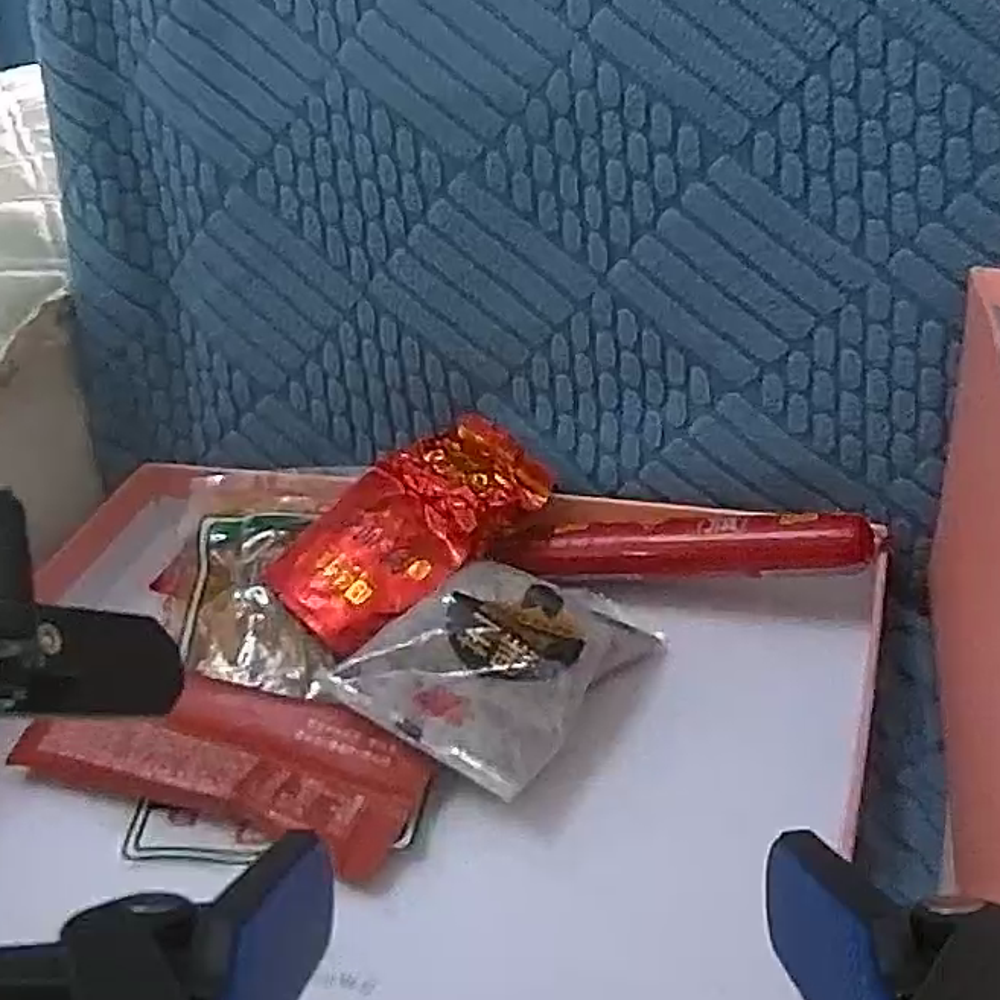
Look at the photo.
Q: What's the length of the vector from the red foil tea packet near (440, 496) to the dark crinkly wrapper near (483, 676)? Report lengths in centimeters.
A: 7.0 centimeters
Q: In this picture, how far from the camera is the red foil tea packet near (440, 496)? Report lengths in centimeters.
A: 36.4 centimeters
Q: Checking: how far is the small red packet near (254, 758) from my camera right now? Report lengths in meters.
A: 0.311 meters
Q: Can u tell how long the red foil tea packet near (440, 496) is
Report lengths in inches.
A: 3.8 inches
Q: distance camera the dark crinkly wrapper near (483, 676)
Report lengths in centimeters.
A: 32.3 centimeters
